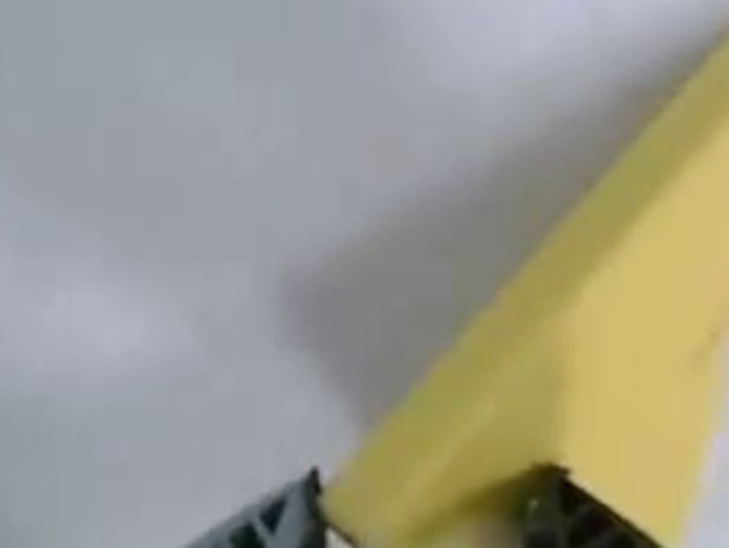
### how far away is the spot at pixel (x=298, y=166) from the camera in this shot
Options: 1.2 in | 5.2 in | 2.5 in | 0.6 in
5.2 in

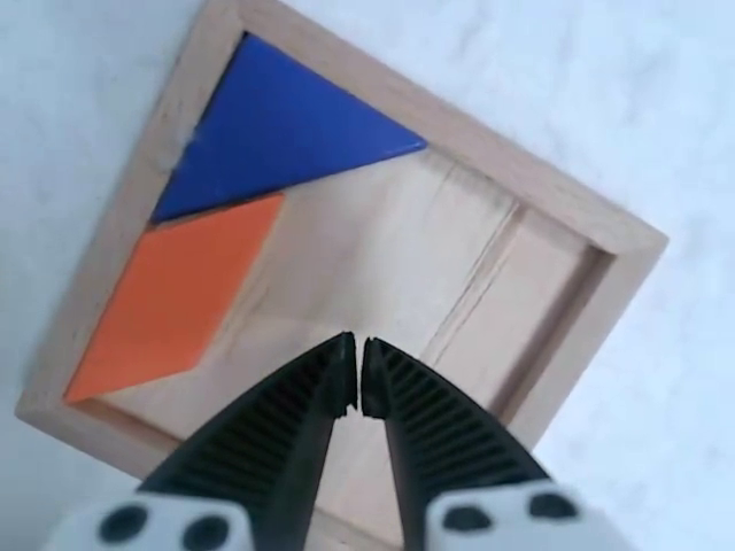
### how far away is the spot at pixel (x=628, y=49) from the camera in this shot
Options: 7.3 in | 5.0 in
5.0 in

